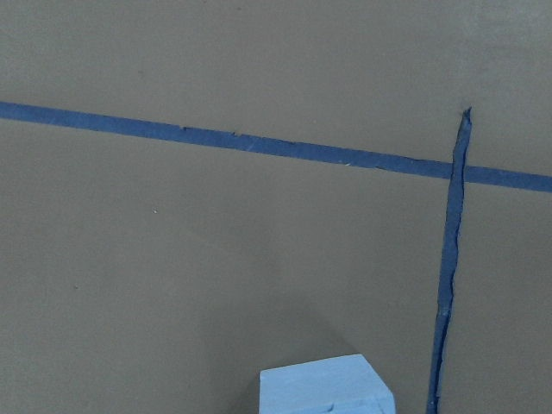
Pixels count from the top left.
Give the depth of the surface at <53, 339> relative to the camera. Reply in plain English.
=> The distance from the camera to the surface at <53, 339> is 0.229 meters.
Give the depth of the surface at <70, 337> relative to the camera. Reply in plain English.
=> The distance from the camera to the surface at <70, 337> is 0.230 meters.
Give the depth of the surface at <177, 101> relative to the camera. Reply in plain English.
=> The distance from the camera to the surface at <177, 101> is 0.239 meters.
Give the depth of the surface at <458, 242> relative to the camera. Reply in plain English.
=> The distance from the camera to the surface at <458, 242> is 0.237 meters.
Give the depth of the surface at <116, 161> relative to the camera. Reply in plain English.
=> The distance from the camera to the surface at <116, 161> is 0.236 meters.
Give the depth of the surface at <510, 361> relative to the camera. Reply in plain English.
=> The distance from the camera to the surface at <510, 361> is 0.232 meters.
